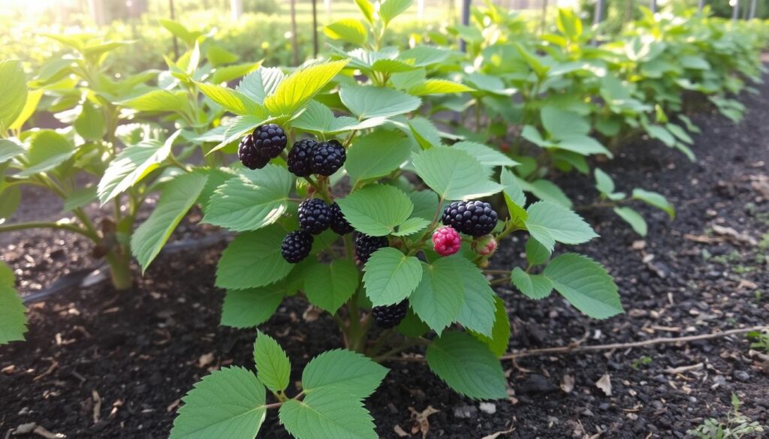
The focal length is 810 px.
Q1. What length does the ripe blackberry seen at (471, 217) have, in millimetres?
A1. 28 mm

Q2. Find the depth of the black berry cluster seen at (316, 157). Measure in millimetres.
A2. 424 mm

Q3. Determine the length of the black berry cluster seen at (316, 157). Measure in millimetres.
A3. 31 mm

